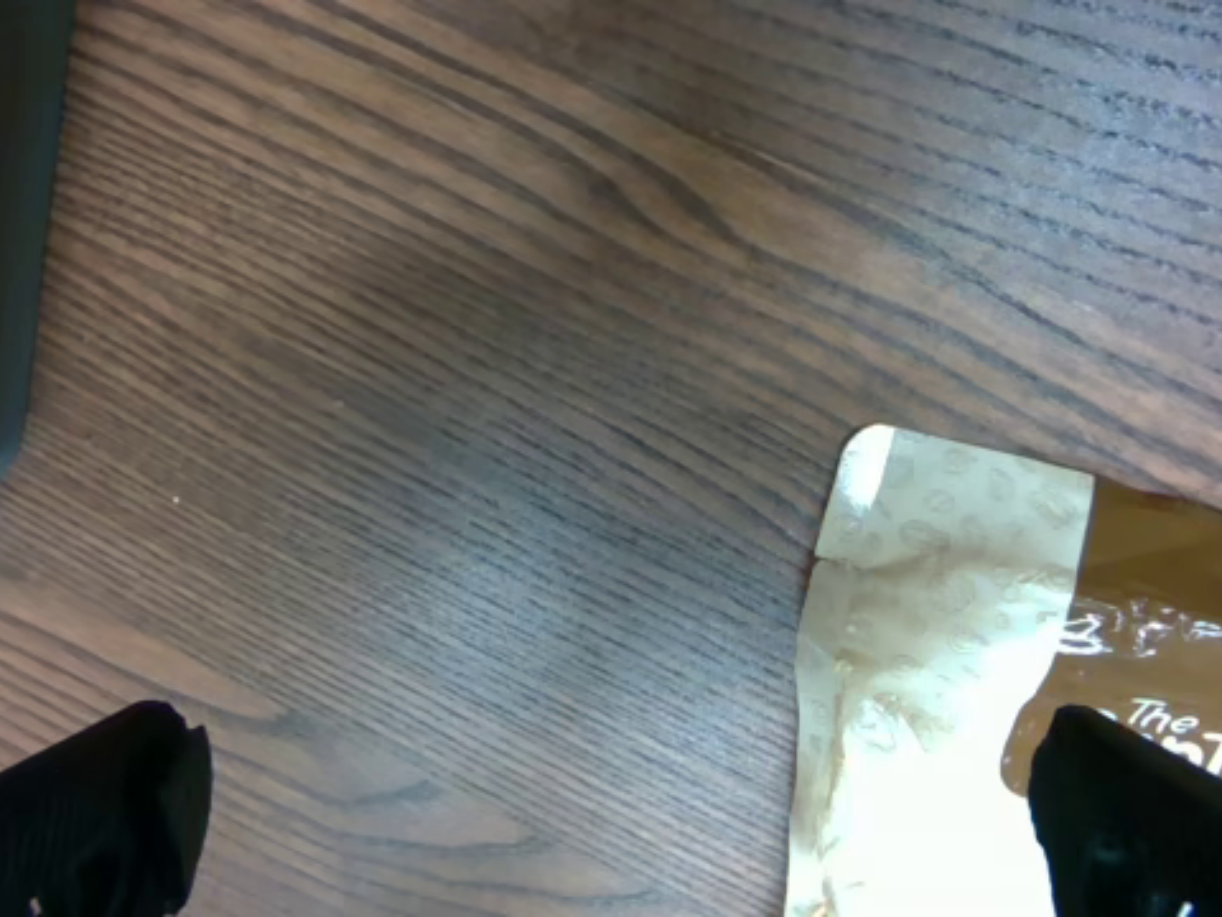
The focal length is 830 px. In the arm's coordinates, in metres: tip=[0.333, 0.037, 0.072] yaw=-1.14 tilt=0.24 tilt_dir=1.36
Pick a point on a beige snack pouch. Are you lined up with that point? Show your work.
Beige snack pouch: pixel (1027, 589)
Going straight down, the gripper lands at: (663, 503)
Error right in the image ≈ 0.071 m
Error up in the image ≈ -0.010 m
Image right, in the arm's axes = (cos(yaw), sin(yaw)) = (cos(-1.14), sin(-1.14)) = (0.418, -0.909)
Image up, in the arm's axes = (-sin(yaw), cos(yaw)) = (0.909, 0.418)
Move = error right * image right + error up * image up = 0.071 * (0.418, -0.909) + (-0.010) * (0.909, 0.418) = (0.021, -0.069) m
Target = tip + move = (0.333, 0.037) + (0.021, -0.069) = (0.354, -0.032) m
Length of the move = sqrt(0.021^2 + (-0.069)^2) = 0.072 m
Lined up (within 0.02 m)? 0.072 >= 0.02, so no
